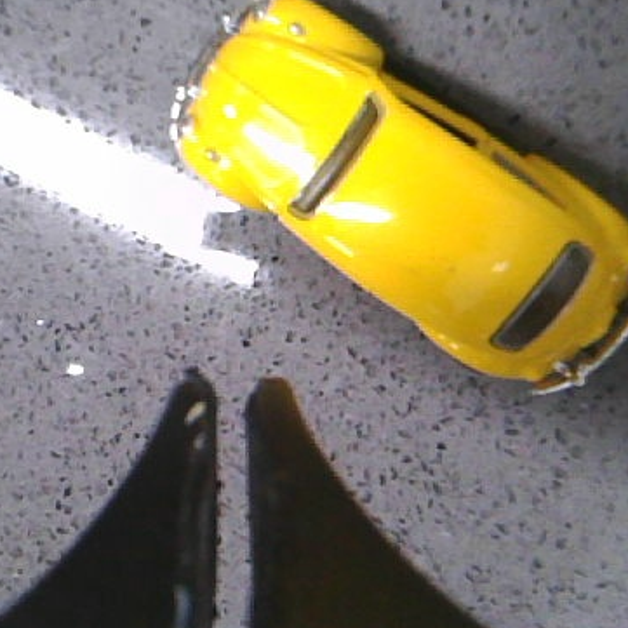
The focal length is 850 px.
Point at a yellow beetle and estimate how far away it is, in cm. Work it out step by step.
Location: (522, 273)
Edges: (355, 280), (467, 118)
Apparent size = √((467 - 355)² + (280 - 118)²) = 197 px
Physical size ≈ 4.2 cm
Distance = focal length · physical size / apparent size = 850 · 4.2 / 197 = 18.1 cm
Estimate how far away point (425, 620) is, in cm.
6.6
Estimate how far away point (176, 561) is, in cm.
7.5
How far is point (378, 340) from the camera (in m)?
0.212
